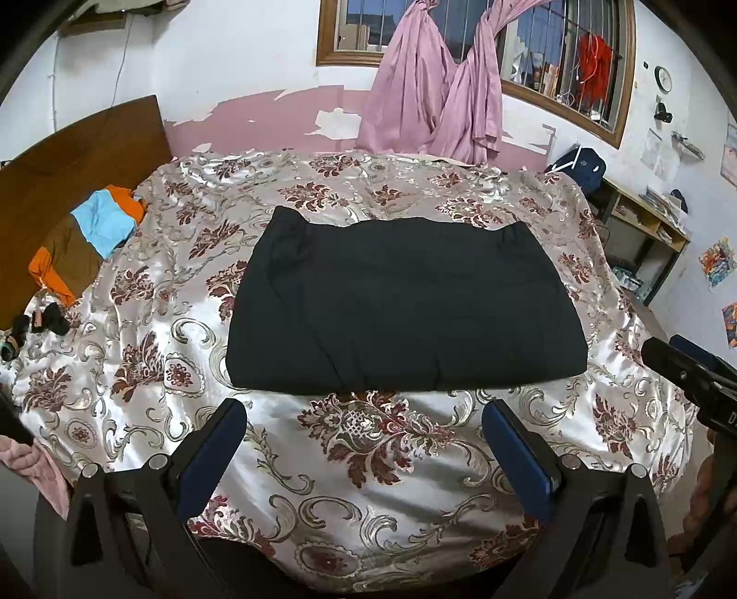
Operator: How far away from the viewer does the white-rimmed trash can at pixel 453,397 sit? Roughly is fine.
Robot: I'd need a view that shows the white-rimmed trash can, and this one doesn't.
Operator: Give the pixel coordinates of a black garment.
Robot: 406,304
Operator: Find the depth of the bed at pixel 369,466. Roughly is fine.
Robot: About 12 in from the camera.
